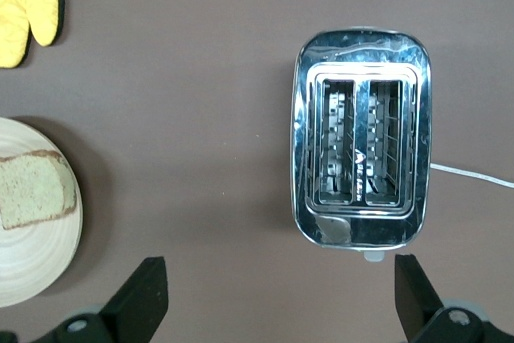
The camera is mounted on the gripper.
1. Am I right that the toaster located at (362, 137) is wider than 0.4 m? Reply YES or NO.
NO
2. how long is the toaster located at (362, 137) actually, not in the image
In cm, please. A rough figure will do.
Roughly 25 cm.
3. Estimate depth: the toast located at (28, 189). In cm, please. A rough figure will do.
About 59 cm.
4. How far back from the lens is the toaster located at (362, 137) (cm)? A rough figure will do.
Around 43 cm.
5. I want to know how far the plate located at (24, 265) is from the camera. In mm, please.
Estimated at 624 mm.
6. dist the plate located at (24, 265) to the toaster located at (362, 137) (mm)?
Around 597 mm.
